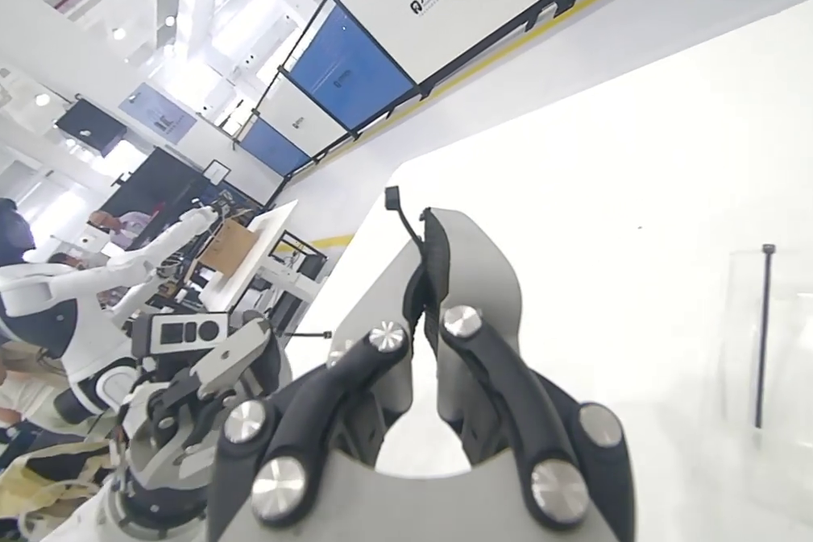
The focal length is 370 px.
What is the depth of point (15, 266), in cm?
121.8
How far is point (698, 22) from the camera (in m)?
1.349
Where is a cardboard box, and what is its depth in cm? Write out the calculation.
Pixel: (227, 250)
Edges: (214, 269), (243, 227)
Apparent size = √((243 − 214)² + (269 − 227)²) = 51 px
Real size ≈ 22.0 cm
Depth = focal length × real size ÷ apparent size = 370 × 22.0 ÷ 51 = 159.6 cm
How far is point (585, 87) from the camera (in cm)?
162.6
